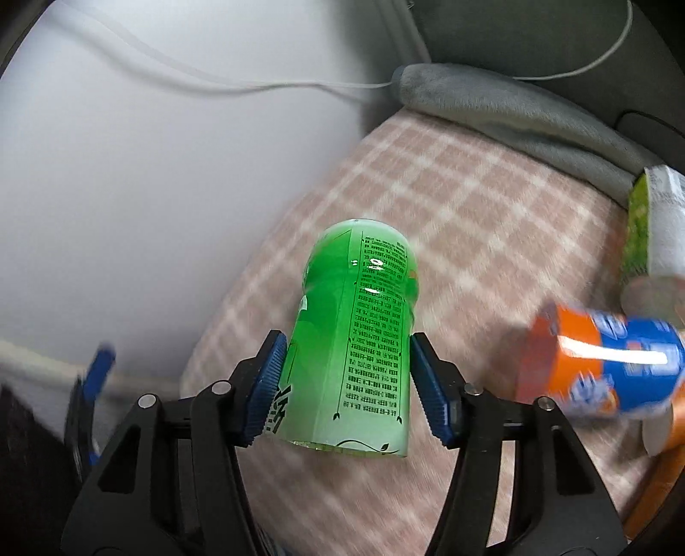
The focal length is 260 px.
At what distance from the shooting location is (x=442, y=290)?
18.5cm

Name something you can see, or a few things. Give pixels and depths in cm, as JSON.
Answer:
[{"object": "green cup", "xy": [355, 338], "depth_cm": 9.8}, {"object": "grey cushion", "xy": [492, 103], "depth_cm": 18.0}]

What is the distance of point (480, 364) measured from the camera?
6.15 inches

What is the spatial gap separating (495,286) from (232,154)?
27.6 centimetres

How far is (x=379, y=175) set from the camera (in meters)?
0.247

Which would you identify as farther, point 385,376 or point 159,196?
point 159,196

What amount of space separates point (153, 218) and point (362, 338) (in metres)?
0.256

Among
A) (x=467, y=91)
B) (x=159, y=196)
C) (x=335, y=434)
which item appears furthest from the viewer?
(x=159, y=196)

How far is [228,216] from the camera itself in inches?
11.35

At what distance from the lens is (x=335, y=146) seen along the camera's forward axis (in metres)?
0.322

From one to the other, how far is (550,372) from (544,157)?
0.639 feet

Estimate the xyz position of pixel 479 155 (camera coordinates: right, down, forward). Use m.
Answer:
(0.128, -0.109, 0.210)

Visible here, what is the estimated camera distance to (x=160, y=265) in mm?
259

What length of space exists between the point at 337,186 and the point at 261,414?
0.230 meters

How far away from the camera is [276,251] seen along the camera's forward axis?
26.4 centimetres

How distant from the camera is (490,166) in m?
0.203

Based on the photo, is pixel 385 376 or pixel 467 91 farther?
pixel 467 91

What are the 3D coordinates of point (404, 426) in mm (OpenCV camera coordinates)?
(23, 59, 85)
